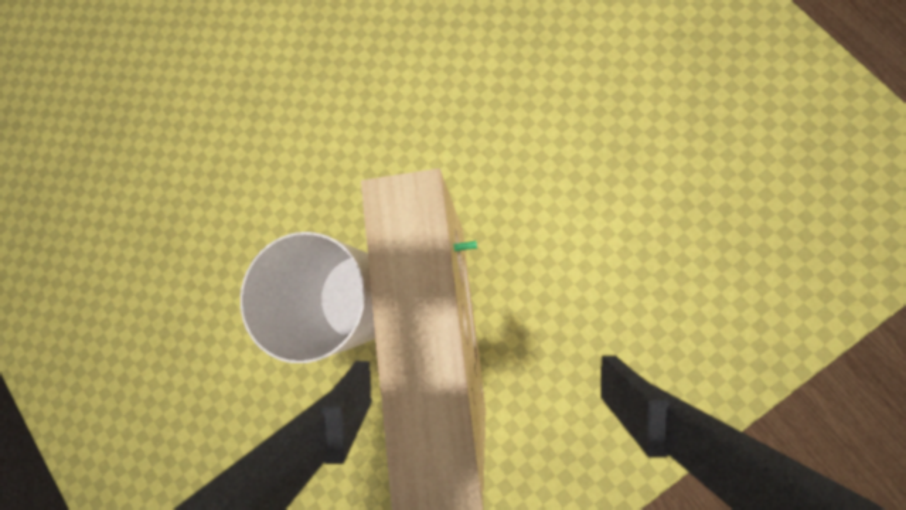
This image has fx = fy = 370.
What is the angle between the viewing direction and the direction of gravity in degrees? 9
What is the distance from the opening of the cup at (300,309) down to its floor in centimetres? 10.7
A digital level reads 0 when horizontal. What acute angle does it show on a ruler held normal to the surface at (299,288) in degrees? 1
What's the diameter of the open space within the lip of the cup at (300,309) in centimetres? 7.7
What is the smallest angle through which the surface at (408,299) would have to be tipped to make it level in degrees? 0
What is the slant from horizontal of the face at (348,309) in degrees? 0
